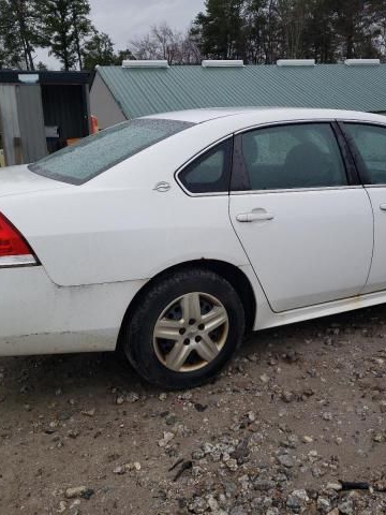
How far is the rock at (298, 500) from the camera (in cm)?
238.5
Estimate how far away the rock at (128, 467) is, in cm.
259.7
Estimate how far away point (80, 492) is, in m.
2.441
